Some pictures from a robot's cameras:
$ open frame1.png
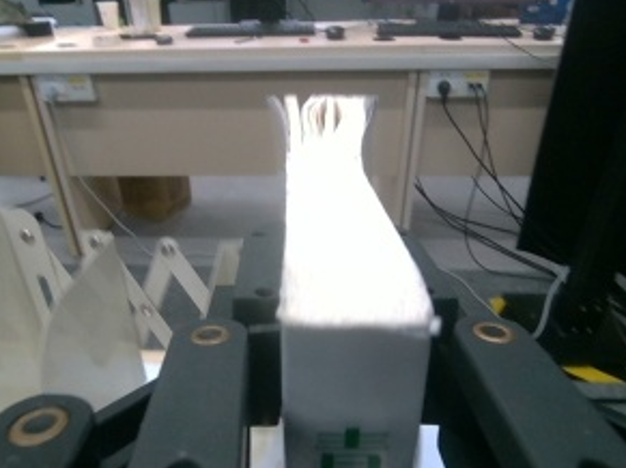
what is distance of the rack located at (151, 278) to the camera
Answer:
31.1 centimetres.
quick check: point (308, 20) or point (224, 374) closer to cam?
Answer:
Point (224, 374).
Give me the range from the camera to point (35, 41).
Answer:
150.3 centimetres.
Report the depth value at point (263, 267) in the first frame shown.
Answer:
8.9 centimetres.
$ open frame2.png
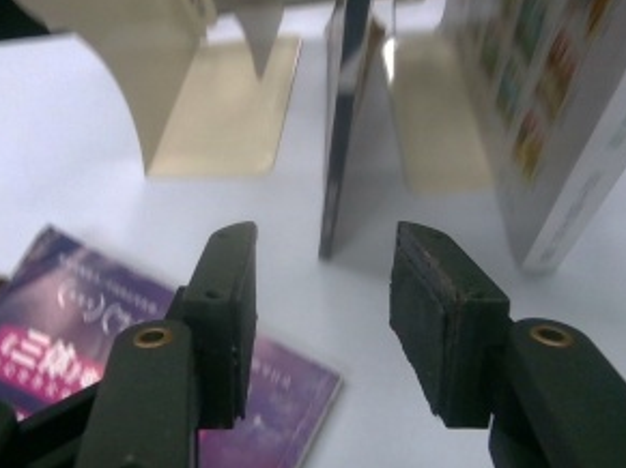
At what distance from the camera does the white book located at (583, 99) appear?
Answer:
15.4 centimetres.
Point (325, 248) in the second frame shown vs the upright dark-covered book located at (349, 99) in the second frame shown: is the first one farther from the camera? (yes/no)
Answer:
Yes.
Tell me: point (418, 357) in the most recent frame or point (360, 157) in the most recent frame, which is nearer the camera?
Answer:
Point (418, 357) in the most recent frame.
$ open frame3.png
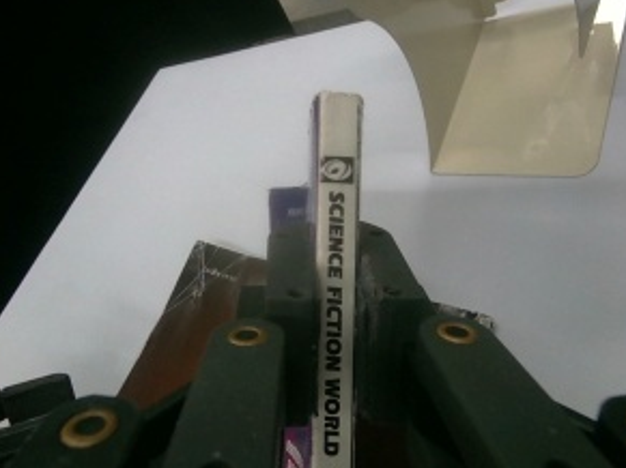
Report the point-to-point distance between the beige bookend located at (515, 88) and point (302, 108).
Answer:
16.7 centimetres.
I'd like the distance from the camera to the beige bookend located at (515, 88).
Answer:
29.1 centimetres.
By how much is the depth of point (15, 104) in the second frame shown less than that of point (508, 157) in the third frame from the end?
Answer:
117.3 centimetres.
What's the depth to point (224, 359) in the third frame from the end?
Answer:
6.4 centimetres.
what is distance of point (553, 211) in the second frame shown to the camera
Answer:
18.5 centimetres.
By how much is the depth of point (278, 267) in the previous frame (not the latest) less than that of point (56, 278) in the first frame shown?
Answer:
7.1 centimetres.
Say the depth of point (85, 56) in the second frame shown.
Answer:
38.7 centimetres.
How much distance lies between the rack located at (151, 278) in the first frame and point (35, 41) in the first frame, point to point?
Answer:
160.3 centimetres.
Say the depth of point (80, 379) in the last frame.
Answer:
34.6 centimetres.
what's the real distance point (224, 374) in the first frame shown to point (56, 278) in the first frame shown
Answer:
30.8 centimetres.
